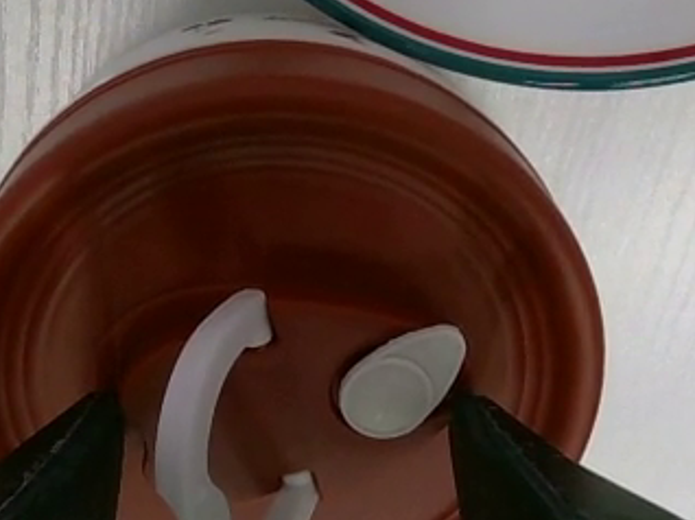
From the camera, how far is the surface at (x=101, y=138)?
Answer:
12.8cm.
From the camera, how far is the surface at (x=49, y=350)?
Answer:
14.2cm.
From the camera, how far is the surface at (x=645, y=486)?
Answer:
24.1cm.
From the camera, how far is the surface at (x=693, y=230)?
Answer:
20.8cm.
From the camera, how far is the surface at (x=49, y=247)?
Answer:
13.4cm.
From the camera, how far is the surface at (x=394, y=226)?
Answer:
13.5cm.
